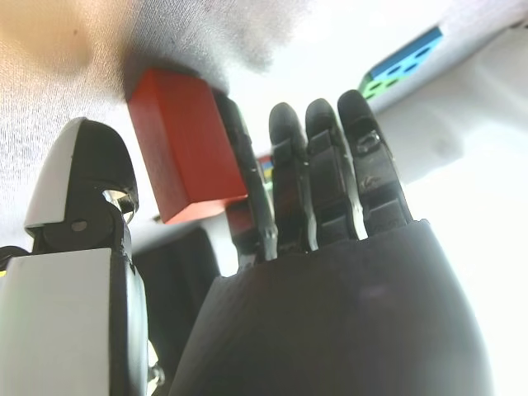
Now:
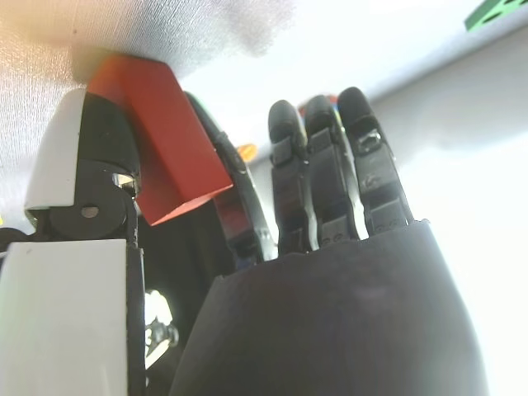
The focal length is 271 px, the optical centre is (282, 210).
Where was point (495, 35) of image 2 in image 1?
[397, 97]
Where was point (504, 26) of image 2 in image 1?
[398, 92]
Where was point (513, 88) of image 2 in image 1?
[420, 135]
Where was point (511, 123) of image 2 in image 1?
[423, 162]
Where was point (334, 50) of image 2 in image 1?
[251, 134]
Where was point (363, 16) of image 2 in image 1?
[259, 116]
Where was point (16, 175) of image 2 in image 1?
[23, 237]
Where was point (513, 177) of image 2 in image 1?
[434, 205]
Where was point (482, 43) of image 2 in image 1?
[388, 103]
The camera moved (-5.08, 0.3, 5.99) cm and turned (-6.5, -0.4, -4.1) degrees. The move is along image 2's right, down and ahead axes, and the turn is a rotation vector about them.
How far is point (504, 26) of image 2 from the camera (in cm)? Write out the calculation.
In image 1: (398, 92)
Lens distortion: too large to triangulate
Depth ≈ 23.2 cm
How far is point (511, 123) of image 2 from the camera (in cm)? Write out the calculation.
In image 1: (423, 162)
Lens distortion: small
Corrected for the turn = (423, 162) rotated by (6.5, 0.4, 4.1) degrees = (433, 140)
Disparity in x = 433 − 511 = -78 px
Pixels from centre = 433 − 282 = 151 px
Depth = (focal length × move right − pixels from centre × move ahead) / disparity = (271 × (-5.08) − 151 × 5.99) / (-78) = (-1376.68 − 904.49) / (-78) = -2281.17 / (-78) = 29.2 cm
